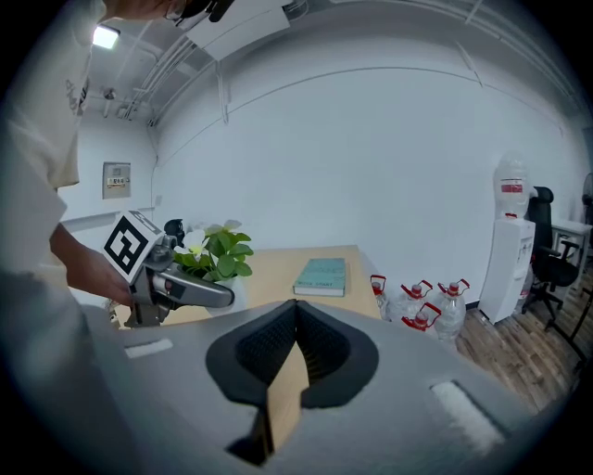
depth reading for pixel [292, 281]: 54.1 centimeters
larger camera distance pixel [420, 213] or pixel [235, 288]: Pixel [420, 213]
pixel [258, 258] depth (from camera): 90.8 centimeters
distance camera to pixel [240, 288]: 17.4 centimeters
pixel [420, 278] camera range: 80.1 centimeters
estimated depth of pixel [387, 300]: 74.9 centimeters
